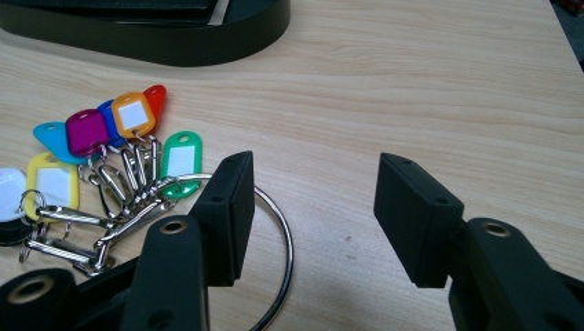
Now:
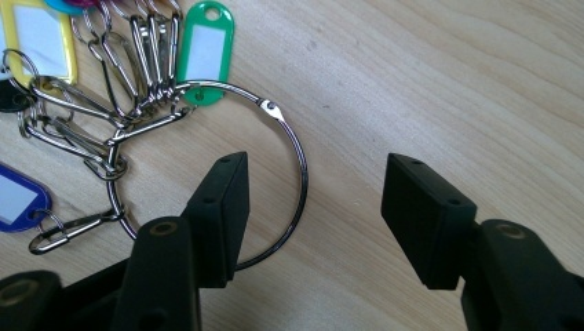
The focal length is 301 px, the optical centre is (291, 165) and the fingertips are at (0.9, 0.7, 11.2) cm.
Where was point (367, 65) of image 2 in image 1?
[310, 136]
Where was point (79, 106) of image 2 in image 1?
[76, 218]
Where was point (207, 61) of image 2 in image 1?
[182, 167]
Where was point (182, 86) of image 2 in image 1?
[164, 183]
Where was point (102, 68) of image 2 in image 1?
[99, 193]
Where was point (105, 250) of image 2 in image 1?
out of view
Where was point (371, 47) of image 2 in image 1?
[310, 125]
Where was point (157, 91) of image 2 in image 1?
[142, 193]
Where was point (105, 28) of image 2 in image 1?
[102, 163]
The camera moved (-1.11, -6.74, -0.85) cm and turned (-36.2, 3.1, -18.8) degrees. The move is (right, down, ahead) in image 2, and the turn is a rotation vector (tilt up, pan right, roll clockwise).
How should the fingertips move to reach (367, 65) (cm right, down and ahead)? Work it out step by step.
In image 1: (310, 136)
Lens distortion: small
Without the rotation = (310, 136) rotated by (36.2, -3.1, 18.8) degrees = (346, -89)
Disparity in y = -89 - 65 = -154 px
Pixels from centre = -89 - 165 = -254 px
Depth = (focal length × move down - pixels from centre × move ahead) / disparity = (301 × (-6.74) - (-254) × (-0.85)) / (-154) = (-2028.74 - 215.9) / (-154) = -2244.64 / (-154) = 14.6 cm
Right of the camera = (x - centre x) × depth / focal length = (367 - 291) × 14.6 / 301 = 3.7 cm
Down from the camera = (y - centre y) × depth / focal length = (65 - 165) × 14.6 / 301 = -4.9 cm
Offset = (right, down, depth) - fingertips = (3.7, -4.9, 14.6) - (0.9, 0.7, 11.2) = (2.8, -5.6, 3.4) cm
Between the fingers? no
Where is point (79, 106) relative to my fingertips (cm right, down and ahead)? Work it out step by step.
In image 1: (76, 218)
Lens distortion: small
Without the rotation = (76, 218) rotated by (36.2, -3.1, 18.8) degrees = (35, -82)
Disparity in y = -82 - 106 = -188 px
Pixels from centre = -82 - 165 = -247 px
Depth = (focal length × move down - pixels from centre × move ahead) / disparity = (301 × (-6.74) - (-247) × (-0.85)) / (-188) = (-2028.74 - 209.95) / (-188) = -2238.69 / (-188) = 11.9 cm
Right of the camera = (x - centre x) × depth / focal length = (79 - 291) × 11.9 / 301 = -8.4 cm
Down from the camera = (y - centre y) × depth / focal length = (106 - 165) × 11.9 / 301 = -2.3 cm
Offset = (right, down, depth) - fingertips = (-8.4, -2.3, 11.9) - (0.9, 0.7, 11.2) = (-9.3, -3.0, 0.7) cm
Between the fingers? no
